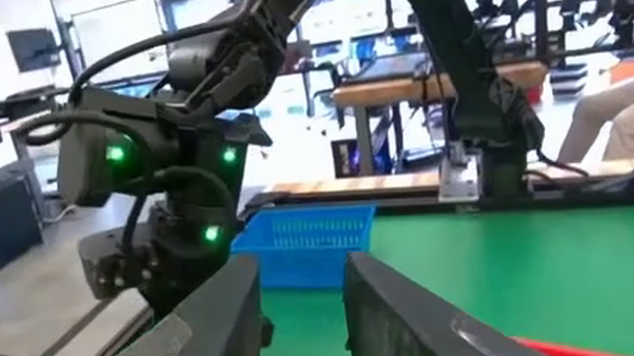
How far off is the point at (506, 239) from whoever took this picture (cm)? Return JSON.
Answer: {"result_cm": 60.1}
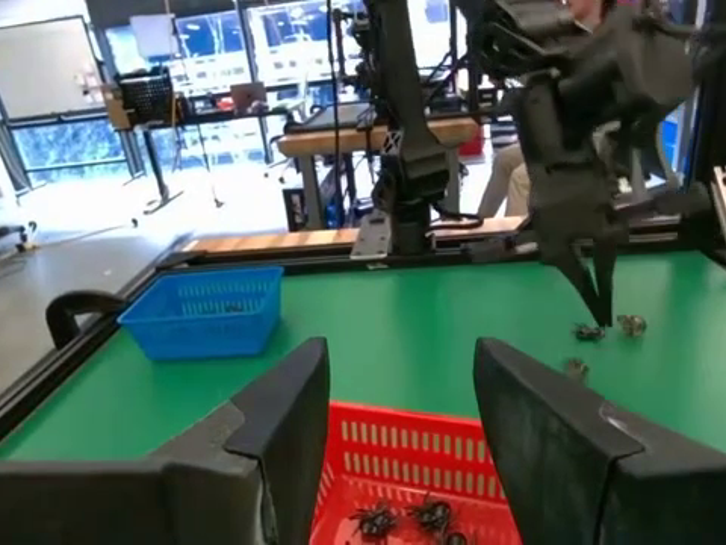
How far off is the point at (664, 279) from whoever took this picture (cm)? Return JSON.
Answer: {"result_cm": 56.7}
